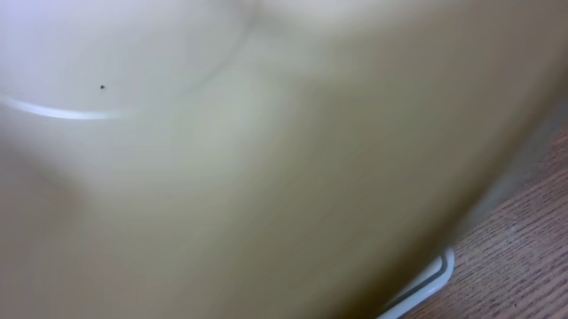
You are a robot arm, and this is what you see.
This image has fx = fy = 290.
Length of the straight line joining the surface at (x=534, y=157) and the surface at (x=508, y=44) (mm)? Roughly is fine. Number only. 61
I want to know how far the surface at (x=529, y=266) is from the camera. Report lengths in mm. Roughly is fine. Number only. 144
In this picture, how far from the camera is the surface at (x=553, y=148) (mm)? Roughly is fine. Number only. 152
I'd like the distance from the camera to the surface at (x=534, y=157). Report lengths in mm. Roughly is fine. Number only. 149
What's the depth of the surface at (x=508, y=44) in this frame (mm)? Roughly is fine. Number only. 151
How far back from the lens is the surface at (x=553, y=93) (mm)? Roughly is fine. Number only. 153
How far does the surface at (x=502, y=39) lie from the point of view of this shot (mm)? Roughly is fine. Number only. 150
The surface at (x=516, y=214): less than 300 millimetres from camera? Reply YES or NO. YES.
